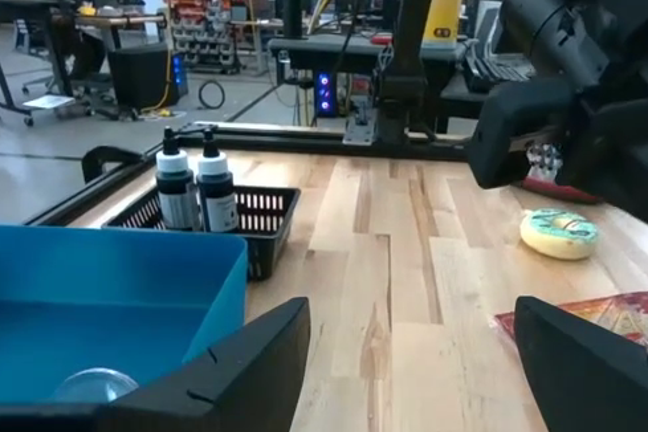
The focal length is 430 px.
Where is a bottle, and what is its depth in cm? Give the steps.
Location: (176, 187)
Edge pixels: (156, 182), (193, 177)
Size in the image = √((193 − 156)² + (182 − 177)²) = 37 px
Physical size ≈ 3.3 cm
Depth = focal length × physical size ÷ size in the image = 430 × 3.3 ÷ 37 = 38.4 cm
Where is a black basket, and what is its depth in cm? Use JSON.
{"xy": [264, 202], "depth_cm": 45.8}
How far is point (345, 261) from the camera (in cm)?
43.6
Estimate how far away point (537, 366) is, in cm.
9.4
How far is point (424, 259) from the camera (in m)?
0.45
